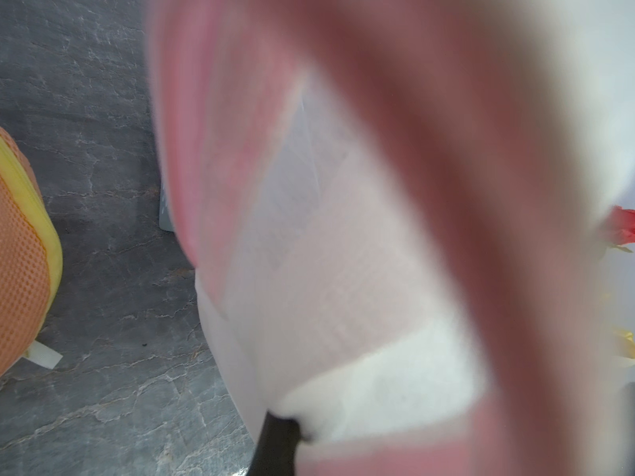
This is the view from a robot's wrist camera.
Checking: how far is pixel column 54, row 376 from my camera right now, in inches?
Maybe 8 inches.
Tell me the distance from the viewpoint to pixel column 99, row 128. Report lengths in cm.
Estimated at 29 centimetres.
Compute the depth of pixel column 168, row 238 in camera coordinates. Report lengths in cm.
Close to 30 centimetres.
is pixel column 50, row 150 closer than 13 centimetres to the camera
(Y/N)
N
